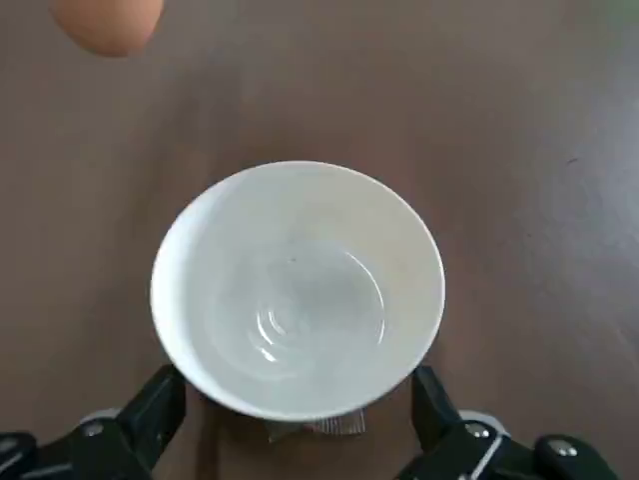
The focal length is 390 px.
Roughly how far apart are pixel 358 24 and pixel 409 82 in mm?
83

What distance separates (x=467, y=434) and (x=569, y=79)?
312 mm

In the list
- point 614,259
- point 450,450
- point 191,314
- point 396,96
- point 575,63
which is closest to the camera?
point 450,450

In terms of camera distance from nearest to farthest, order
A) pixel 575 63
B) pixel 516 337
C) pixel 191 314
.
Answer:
1. pixel 191 314
2. pixel 516 337
3. pixel 575 63

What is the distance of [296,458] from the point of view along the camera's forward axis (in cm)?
16.2

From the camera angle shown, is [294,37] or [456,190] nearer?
[456,190]

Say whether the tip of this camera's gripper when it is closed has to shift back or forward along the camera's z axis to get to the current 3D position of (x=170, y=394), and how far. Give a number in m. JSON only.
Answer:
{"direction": "back", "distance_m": 0.028}

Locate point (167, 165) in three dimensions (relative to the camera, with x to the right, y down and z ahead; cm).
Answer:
(-9.6, -5.0, 24.1)

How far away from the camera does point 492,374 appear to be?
0.183 m

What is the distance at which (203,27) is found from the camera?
31.7 centimetres

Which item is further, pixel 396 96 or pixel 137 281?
pixel 396 96

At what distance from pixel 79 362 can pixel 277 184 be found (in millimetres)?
124

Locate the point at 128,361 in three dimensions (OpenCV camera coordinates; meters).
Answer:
(-0.090, 0.054, 0.180)

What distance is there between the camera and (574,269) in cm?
21.4

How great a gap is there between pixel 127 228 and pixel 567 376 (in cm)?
24.0

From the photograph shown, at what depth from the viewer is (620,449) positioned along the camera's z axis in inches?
6.61

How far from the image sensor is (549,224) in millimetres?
228

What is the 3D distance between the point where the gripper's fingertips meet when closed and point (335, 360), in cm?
1.6

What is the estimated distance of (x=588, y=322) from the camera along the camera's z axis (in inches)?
7.78

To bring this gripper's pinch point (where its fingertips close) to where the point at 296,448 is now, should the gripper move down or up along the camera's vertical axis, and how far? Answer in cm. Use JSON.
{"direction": "down", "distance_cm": 3.6}

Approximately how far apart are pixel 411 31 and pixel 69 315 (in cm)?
32.4

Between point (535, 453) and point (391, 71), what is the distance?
274 mm

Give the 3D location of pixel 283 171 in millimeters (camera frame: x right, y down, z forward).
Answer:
(-16, -32, 167)

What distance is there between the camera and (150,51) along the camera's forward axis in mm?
299

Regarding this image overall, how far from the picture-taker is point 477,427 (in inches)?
3.77

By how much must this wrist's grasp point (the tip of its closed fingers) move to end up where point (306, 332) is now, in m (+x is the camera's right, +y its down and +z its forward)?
(0.002, -0.013, 0.014)

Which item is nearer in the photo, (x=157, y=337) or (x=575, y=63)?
(x=157, y=337)
